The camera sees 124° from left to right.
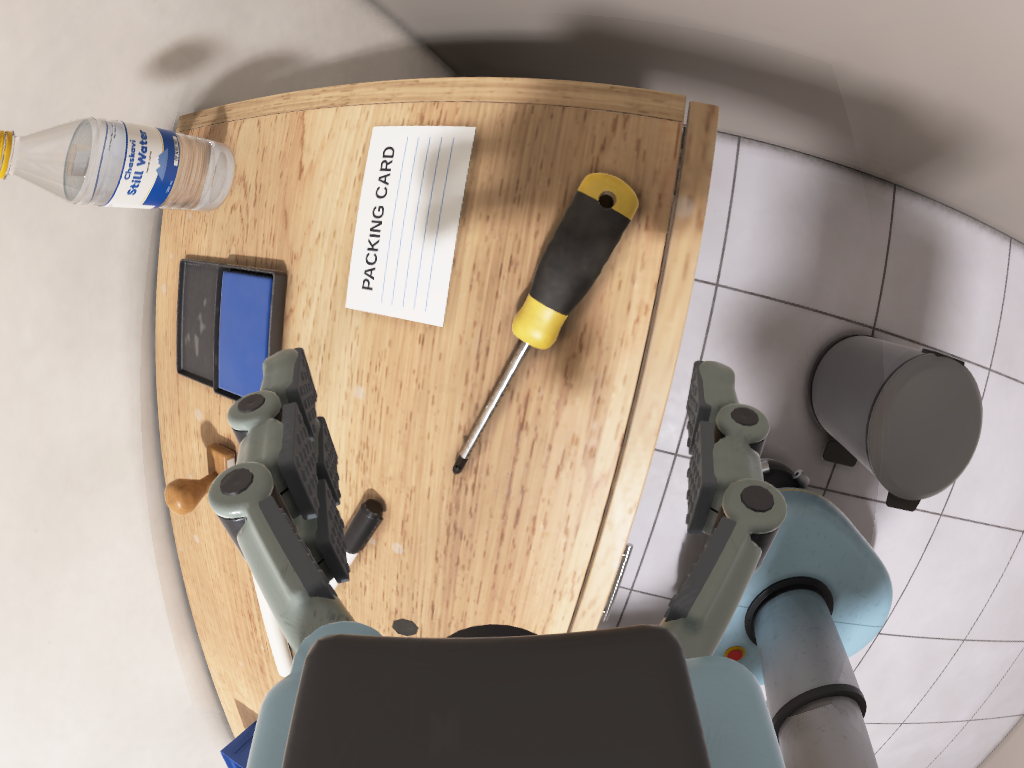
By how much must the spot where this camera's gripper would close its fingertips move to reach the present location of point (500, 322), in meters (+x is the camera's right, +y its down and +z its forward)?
(-0.004, -0.040, 0.135)

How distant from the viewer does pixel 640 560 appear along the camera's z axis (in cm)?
112.8

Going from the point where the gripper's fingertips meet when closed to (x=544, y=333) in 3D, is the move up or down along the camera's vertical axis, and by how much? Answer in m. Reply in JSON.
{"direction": "up", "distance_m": 0.031}

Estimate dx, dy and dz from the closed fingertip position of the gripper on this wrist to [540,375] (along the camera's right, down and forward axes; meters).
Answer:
(0.019, -0.009, 0.134)

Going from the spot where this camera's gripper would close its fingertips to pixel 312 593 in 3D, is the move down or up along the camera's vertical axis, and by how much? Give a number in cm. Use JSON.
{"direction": "down", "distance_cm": 2.9}

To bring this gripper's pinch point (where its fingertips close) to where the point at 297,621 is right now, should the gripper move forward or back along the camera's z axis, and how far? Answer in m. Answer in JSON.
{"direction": "back", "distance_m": 0.083}

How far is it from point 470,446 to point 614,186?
174 mm

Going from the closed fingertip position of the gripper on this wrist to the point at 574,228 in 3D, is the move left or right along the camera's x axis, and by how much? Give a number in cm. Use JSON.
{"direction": "right", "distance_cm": 3.4}

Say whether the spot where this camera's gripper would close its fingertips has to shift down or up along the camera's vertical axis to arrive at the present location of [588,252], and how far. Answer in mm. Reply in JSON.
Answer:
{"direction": "up", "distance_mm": 70}

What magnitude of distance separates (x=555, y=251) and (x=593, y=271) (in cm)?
2.2

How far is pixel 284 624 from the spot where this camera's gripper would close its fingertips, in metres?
0.096

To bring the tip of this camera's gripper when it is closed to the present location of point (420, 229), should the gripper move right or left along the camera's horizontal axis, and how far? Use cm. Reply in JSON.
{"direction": "left", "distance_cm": 5.5}

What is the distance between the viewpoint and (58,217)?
0.850 feet

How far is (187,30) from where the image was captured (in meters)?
0.306

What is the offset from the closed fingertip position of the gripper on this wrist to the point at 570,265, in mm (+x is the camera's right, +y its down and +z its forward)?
(32, -64, 88)

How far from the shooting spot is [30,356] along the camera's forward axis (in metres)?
0.262

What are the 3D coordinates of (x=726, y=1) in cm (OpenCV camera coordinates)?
(26.7, -47.7, 41.0)

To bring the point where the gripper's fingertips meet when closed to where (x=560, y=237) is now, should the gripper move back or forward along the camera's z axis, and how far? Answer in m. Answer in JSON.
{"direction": "forward", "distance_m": 0.087}

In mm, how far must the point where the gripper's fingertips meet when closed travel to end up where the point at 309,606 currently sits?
92

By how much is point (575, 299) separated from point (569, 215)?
4.4 centimetres
